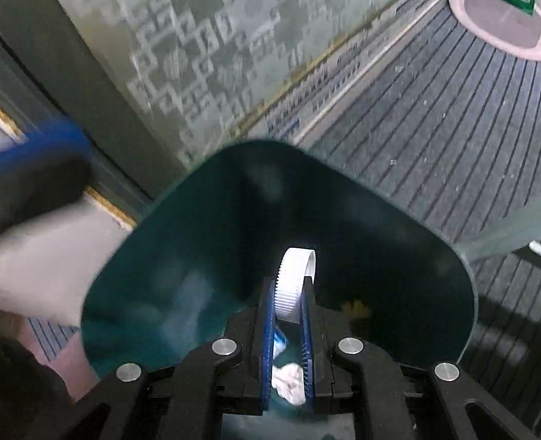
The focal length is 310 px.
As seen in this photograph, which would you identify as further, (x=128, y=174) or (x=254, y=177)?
(x=128, y=174)

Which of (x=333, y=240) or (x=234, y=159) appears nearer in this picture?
(x=234, y=159)

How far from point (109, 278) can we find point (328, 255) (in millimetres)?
229

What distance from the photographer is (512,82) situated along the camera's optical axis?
1.757 ft

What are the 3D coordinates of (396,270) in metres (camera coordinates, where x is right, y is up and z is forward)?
(0.107, -0.044, 0.250)

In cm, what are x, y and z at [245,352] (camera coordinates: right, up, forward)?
(-0.7, -3.9, 8.5)

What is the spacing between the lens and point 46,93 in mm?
170

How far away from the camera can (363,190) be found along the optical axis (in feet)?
0.657

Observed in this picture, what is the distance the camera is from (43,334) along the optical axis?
26.42 inches

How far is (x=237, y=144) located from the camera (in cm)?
22.6

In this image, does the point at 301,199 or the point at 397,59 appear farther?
the point at 397,59

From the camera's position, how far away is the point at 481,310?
396mm

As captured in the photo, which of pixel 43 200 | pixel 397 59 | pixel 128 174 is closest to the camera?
pixel 43 200

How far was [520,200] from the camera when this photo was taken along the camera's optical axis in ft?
1.450

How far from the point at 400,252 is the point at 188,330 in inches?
10.15

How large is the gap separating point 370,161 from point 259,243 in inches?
10.67

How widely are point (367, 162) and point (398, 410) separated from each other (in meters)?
0.510

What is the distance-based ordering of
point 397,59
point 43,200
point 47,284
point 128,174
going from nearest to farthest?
point 43,200
point 47,284
point 128,174
point 397,59

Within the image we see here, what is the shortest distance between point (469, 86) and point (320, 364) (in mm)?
722

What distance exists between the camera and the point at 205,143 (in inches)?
14.62

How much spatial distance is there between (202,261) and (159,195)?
0.331 ft

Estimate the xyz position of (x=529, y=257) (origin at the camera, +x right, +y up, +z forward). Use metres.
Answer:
(0.323, -0.053, 0.292)

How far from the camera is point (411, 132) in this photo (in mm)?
529
